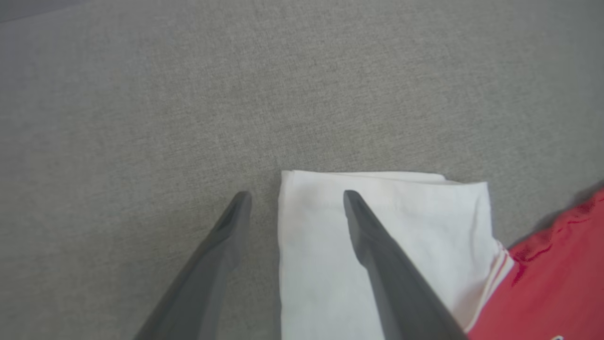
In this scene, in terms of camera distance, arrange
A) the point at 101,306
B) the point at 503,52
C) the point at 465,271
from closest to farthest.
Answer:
the point at 101,306 < the point at 465,271 < the point at 503,52

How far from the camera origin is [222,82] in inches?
4.95

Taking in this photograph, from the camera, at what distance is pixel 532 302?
0.496ft

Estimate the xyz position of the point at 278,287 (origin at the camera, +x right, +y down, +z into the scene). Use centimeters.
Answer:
(-1.2, 5.5, 12.0)

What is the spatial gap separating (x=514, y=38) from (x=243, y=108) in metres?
0.227

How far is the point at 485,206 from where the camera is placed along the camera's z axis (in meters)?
0.148

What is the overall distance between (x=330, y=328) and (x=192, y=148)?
0.120 meters

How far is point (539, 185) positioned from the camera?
0.171 metres

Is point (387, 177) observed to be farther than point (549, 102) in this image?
No

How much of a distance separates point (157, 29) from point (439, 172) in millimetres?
185

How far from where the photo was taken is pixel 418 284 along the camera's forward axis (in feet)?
0.196

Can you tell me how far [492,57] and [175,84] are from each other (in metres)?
0.222

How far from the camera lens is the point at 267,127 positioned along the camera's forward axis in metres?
0.128

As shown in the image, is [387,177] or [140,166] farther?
[387,177]

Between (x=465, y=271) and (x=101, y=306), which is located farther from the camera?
(x=465, y=271)

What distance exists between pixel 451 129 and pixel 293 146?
0.351 feet

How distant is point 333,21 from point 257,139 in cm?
8.6

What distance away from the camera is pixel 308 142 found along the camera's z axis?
0.130m

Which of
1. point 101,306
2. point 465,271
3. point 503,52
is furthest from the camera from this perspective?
point 503,52

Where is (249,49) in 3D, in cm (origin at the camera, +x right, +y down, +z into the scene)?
(-2.8, -7.3, 12.9)

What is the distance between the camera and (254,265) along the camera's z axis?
0.119 metres

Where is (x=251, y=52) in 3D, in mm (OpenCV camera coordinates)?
(-27, -72, 129)

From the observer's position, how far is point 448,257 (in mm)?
135
